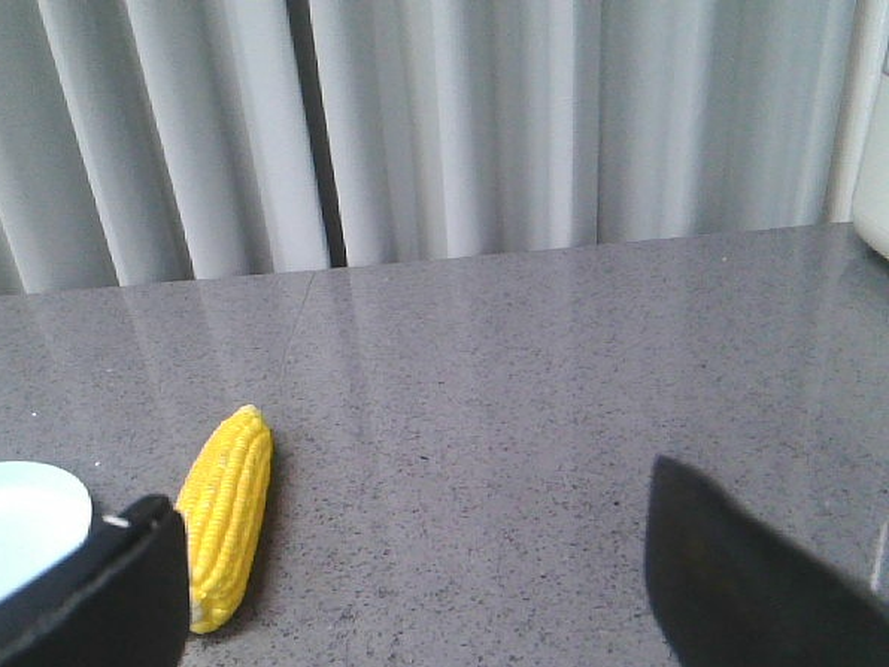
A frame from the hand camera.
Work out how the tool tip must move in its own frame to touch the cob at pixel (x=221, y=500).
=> In the gripper frame, the offset from the fingertips to the cob at pixel (x=221, y=500) is 10.5 cm left, 14.9 cm down and 24.3 cm forward.
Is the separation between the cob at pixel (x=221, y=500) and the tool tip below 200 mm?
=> nope
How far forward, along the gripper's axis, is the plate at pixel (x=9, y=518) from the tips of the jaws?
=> About 30.1 cm, forward only.
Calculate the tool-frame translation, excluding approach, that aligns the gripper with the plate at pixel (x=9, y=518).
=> In gripper coordinates, pointing the fingers straight at the plate at pixel (x=9, y=518) calls for a shift of 25.7 cm left and 19.9 cm down.
